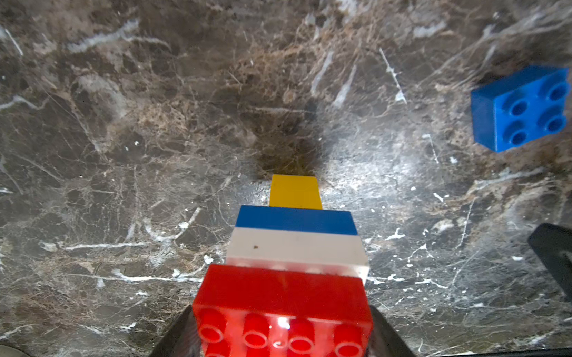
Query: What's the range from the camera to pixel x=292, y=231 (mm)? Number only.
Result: 107
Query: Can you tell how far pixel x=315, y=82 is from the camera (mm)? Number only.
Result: 142
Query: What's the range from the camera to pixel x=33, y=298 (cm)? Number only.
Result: 24.4
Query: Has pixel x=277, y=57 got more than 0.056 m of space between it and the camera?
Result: Yes
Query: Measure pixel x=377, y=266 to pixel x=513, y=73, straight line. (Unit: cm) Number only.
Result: 15.3
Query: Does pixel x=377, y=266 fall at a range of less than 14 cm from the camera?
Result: No
